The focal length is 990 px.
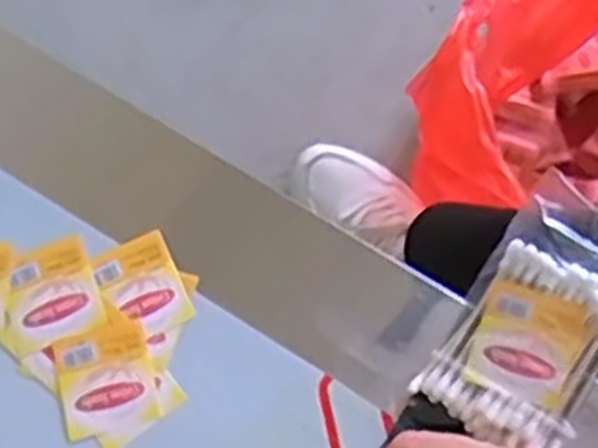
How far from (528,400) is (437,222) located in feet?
1.046

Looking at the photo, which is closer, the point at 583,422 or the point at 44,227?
the point at 583,422

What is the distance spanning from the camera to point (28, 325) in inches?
16.97

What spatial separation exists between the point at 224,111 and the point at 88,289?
0.539 metres

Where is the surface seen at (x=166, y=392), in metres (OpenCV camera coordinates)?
(-0.055, 0.070, 0.417)

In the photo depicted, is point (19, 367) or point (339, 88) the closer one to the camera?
point (19, 367)

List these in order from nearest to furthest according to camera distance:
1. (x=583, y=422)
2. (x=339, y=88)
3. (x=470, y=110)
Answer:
(x=583, y=422)
(x=470, y=110)
(x=339, y=88)

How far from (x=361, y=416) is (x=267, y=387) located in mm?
41

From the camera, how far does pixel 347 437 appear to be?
407mm

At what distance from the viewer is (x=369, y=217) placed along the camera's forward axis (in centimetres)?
82.6

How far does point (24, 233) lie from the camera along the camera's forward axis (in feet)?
1.452

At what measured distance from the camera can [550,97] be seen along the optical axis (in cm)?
86.7

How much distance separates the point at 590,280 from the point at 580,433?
64mm

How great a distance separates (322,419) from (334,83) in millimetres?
603

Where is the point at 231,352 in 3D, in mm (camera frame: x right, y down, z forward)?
(-28, 54, 421)

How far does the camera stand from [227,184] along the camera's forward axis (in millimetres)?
438

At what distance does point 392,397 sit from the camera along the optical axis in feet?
1.337

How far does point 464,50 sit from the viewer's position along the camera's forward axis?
73.4cm

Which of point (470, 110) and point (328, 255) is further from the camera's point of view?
point (470, 110)

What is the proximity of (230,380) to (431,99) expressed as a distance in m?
0.388

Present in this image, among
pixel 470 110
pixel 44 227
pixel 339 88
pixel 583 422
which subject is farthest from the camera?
pixel 339 88

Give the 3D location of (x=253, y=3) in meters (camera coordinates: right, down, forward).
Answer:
(-0.044, -0.216, 0.982)

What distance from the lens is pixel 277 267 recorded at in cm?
42.9
